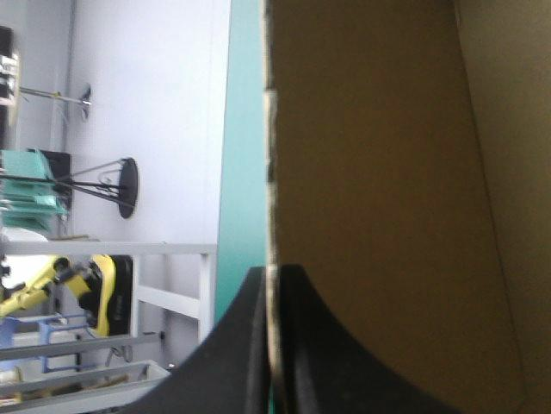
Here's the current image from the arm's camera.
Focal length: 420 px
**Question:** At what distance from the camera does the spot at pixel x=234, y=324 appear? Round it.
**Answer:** The range from the camera to the spot at pixel x=234, y=324 is 9 cm.

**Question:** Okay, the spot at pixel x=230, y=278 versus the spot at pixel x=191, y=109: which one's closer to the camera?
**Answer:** For the spot at pixel x=230, y=278 versus the spot at pixel x=191, y=109, closer to the camera is the spot at pixel x=230, y=278.

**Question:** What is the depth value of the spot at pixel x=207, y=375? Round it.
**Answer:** The distance between the lens and the spot at pixel x=207, y=375 is 7 cm.

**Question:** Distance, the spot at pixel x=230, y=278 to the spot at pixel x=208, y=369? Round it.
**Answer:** distance from the spot at pixel x=230, y=278 to the spot at pixel x=208, y=369 is roughly 52 cm

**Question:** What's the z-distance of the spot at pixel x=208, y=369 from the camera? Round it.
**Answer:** Measured from the camera, the spot at pixel x=208, y=369 is 7 cm away.

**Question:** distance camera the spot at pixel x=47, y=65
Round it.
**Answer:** From where the picture was taken, the spot at pixel x=47, y=65 is about 398 cm away.

